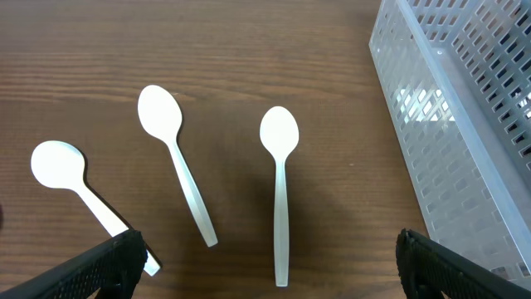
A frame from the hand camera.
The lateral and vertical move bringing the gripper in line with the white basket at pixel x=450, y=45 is 0.232 meters right and 0.043 meters up.
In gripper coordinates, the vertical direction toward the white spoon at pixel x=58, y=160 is down.
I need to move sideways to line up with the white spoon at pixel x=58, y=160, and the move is 0.183 meters left.
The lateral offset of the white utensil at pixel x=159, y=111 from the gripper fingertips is 0.104 meters left.
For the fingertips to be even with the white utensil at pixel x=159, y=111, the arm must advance 0.181 meters.
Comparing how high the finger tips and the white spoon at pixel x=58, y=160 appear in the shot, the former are lower.
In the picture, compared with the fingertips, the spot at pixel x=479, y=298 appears lower.
